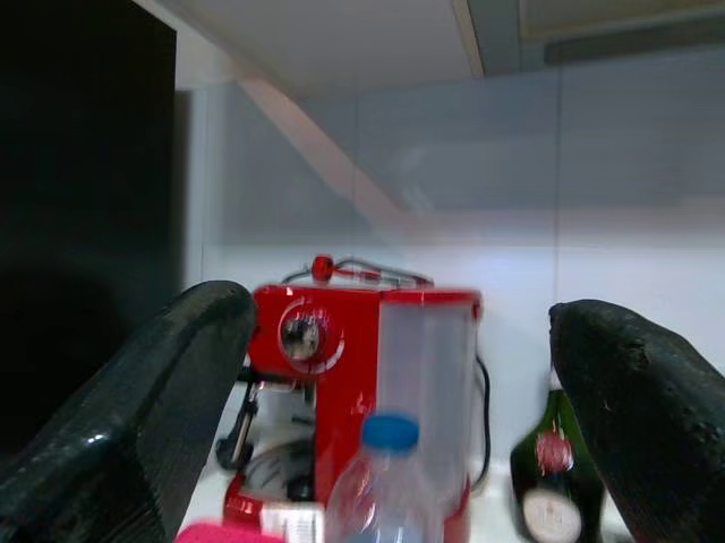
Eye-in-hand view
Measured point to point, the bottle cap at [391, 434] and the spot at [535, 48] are 0.49 metres apart.
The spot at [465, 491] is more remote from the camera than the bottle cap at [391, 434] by 0.24 metres.
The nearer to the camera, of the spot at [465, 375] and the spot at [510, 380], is the spot at [465, 375].
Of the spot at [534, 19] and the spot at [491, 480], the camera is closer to the spot at [534, 19].
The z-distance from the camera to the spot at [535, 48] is 0.53 metres.
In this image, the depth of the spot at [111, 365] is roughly 0.06 metres.
